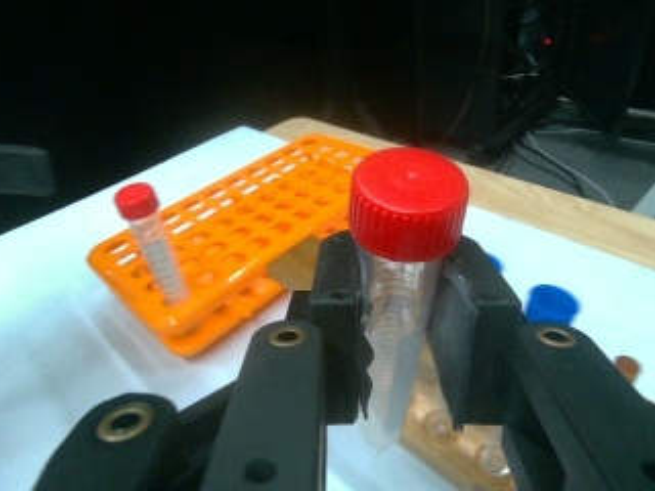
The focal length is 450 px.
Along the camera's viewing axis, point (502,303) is 2.6 inches out.
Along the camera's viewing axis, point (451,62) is 56.8 inches out.
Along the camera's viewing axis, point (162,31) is 44.0 inches out.
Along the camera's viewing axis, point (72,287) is 15.4 inches out.
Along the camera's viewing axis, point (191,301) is 11.1 inches out.
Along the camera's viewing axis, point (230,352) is 12.1 inches out.
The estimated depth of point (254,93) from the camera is 56.6 inches.
